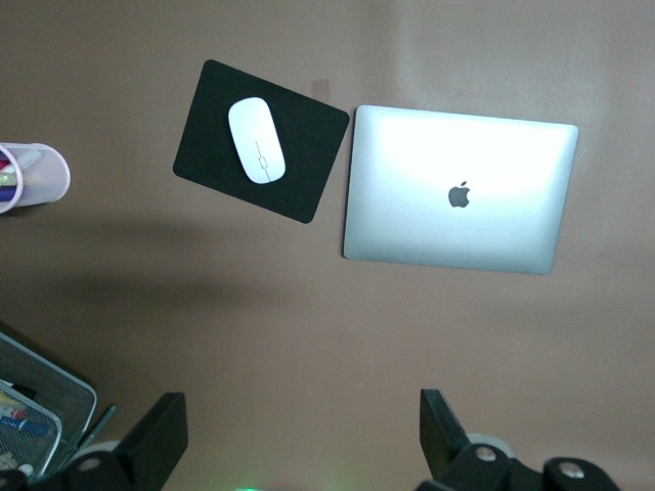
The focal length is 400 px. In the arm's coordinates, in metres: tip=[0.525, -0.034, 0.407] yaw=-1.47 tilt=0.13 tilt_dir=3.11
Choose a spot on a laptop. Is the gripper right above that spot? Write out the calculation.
Laptop: at (451, 189)
Where the gripper would land: (328, 230)
Offset right in the image ≈ 0.172 m
Offset up in the image ≈ 0.054 m
Image right, in the arm's axes = (cos(yaw), sin(yaw)) = (cos(-1.47), sin(-1.47)) = (0.101, -0.995)
Image up, in the arm's axes = (-sin(yaw), cos(yaw)) = (0.995, 0.101)
Move = offset right × image right + offset up × image up = 0.172 × (0.101, -0.995) + 0.054 × (0.995, 0.101) = (0.071, -0.166) m
Goal = tip + move = (0.525, -0.034) + (0.071, -0.166) = (0.596, -0.200) m
Distance to move = √(0.071² + (-0.166)²) = 0.181 m
Lined up (within 0.02 m)? 0.181 ≥ 0.02, so no
